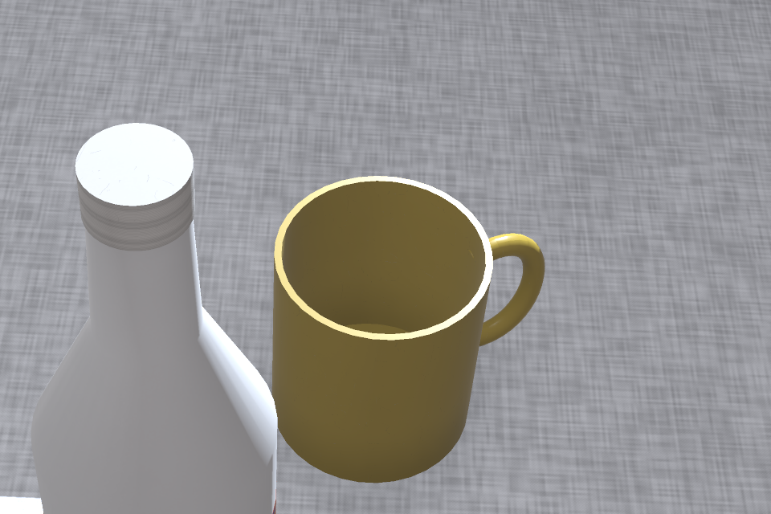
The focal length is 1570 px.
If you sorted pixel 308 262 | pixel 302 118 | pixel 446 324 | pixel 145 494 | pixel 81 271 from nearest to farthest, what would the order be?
pixel 145 494 < pixel 446 324 < pixel 308 262 < pixel 81 271 < pixel 302 118

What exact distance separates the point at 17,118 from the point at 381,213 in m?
0.247

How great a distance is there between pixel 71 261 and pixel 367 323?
0.150 metres

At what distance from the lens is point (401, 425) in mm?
670

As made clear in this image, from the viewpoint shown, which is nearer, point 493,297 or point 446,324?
point 446,324

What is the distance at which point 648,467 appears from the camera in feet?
2.347

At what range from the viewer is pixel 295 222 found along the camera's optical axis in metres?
0.670

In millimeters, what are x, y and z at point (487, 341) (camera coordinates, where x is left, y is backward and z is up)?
(-47, -727, -39)

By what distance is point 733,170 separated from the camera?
84.8cm

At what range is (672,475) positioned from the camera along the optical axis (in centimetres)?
71.3

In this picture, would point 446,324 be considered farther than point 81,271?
No

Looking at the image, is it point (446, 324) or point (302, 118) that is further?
point (302, 118)

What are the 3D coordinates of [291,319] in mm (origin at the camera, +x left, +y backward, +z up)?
(39, -645, -26)

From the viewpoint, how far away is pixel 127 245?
40.4cm

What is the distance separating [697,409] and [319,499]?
0.185 metres

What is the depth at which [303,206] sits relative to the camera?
0.670m

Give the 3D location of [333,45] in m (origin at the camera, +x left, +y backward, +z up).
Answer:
(0.030, -0.895, 0.121)

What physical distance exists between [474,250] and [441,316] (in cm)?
6.4

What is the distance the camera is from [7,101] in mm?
848

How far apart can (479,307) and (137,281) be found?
253 mm

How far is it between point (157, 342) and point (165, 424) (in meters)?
0.029

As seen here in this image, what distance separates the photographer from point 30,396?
2.362 feet

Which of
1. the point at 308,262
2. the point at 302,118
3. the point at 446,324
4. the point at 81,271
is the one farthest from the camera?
the point at 302,118
